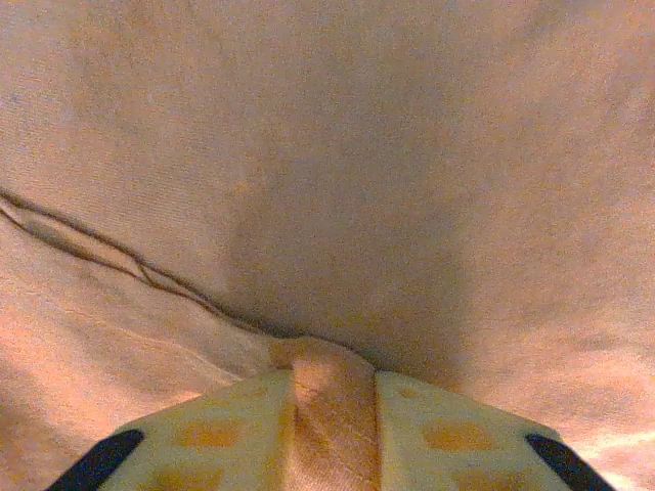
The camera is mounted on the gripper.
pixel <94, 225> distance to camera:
4 in
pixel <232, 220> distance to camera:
3 in
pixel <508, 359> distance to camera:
3 in
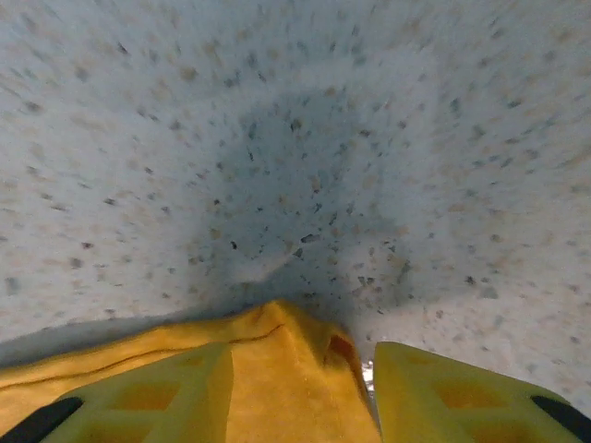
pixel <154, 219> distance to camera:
4 in
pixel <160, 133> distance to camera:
4 in
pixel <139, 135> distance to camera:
4 in
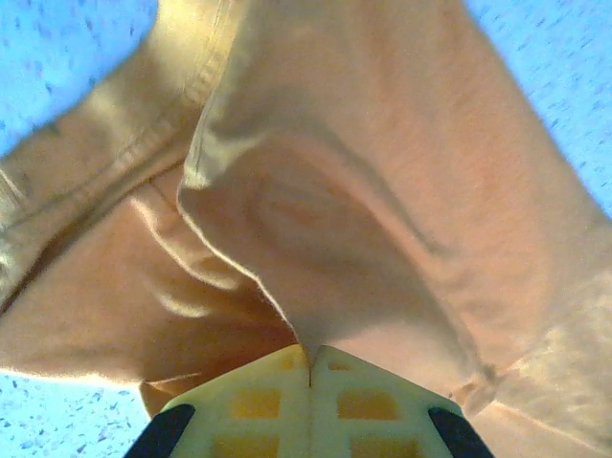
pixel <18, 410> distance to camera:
6 in
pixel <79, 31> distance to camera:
5 in
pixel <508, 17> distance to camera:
7 in
